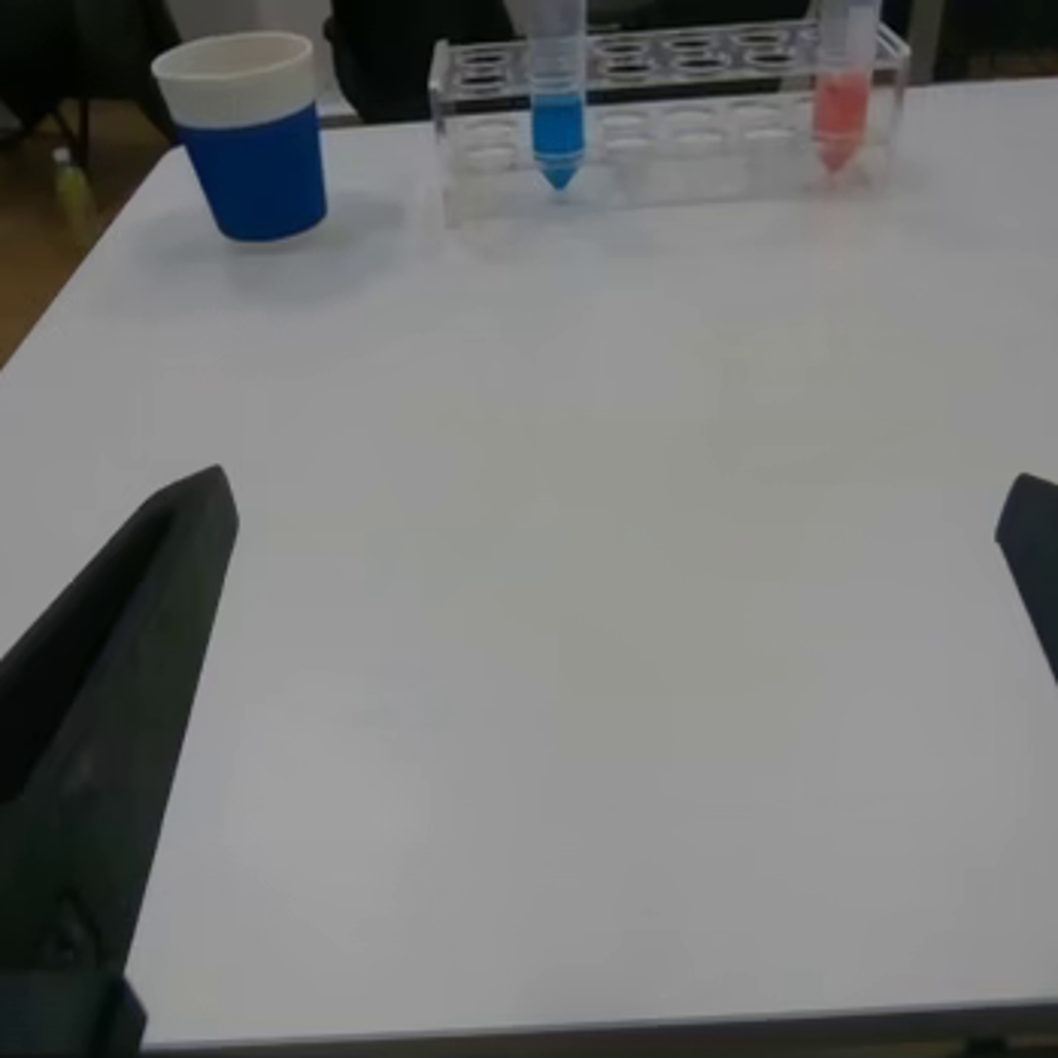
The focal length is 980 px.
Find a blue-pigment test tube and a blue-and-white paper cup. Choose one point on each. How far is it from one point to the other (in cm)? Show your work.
Blue-pigment test tube: at (562, 46), depth ≈ 47.5 cm
Blue-and-white paper cup: at (237, 77), depth ≈ 44.7 cm
Offset across the image ≈ 15.2 cm
Depth offset = 47.5 - 44.7 = 2.8 cm
Total distance = √(offset across the image² + depth offset²) = √(15.2² + 2.8²) = 15.5 cm
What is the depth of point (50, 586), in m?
0.333
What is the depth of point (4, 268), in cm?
221.7
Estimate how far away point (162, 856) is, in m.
0.253
